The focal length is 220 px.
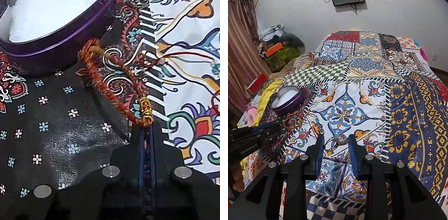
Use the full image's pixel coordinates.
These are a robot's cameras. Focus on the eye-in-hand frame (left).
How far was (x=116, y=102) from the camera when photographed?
0.454 ft

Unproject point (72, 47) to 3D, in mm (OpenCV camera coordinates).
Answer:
(-27, -42, 147)

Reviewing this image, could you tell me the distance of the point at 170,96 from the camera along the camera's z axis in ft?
0.47

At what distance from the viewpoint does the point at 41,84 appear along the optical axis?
14.9cm

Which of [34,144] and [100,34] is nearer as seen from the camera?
[34,144]

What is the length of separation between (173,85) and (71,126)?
74mm

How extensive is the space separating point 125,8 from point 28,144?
0.462 ft

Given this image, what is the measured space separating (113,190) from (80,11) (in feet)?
0.42

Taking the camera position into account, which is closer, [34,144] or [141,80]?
[34,144]

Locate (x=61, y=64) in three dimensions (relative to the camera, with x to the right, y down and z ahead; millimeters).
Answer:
(-35, -31, 152)

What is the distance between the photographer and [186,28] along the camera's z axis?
0.556 feet

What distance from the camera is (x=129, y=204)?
2.95 inches

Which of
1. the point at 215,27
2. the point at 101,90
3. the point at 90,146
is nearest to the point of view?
the point at 90,146

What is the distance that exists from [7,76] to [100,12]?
0.09 m

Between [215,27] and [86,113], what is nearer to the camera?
[86,113]

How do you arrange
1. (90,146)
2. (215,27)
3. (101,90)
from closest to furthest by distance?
(90,146), (101,90), (215,27)

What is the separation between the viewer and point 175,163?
0.293 ft

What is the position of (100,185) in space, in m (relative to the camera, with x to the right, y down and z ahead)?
(-0.004, 0.029, 0.080)

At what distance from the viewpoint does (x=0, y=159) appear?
0.13 m

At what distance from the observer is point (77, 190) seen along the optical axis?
0.08 metres

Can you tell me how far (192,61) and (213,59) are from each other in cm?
1.9

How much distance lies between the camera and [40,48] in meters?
0.13

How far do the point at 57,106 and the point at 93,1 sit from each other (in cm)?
8.3
